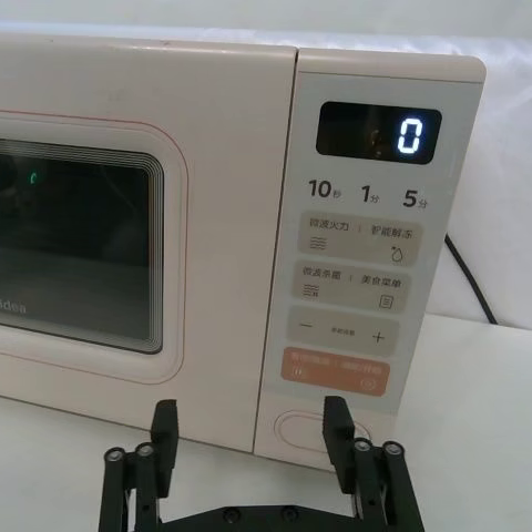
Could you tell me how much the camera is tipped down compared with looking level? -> 22°
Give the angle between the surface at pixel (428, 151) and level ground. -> 90°
